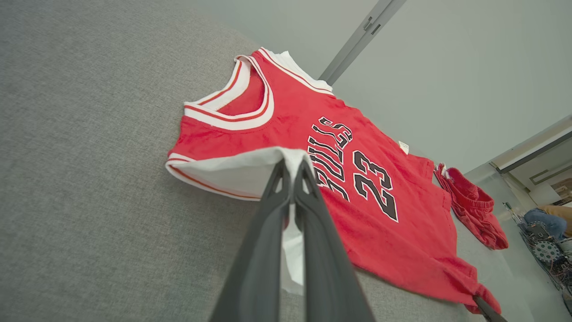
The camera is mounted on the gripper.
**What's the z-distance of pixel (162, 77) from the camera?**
0.214 m

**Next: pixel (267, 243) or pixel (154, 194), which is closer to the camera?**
pixel (267, 243)

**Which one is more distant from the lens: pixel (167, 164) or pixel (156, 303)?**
pixel (167, 164)

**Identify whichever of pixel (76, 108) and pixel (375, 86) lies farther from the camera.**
pixel (375, 86)

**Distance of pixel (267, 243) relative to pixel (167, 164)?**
0.128 m

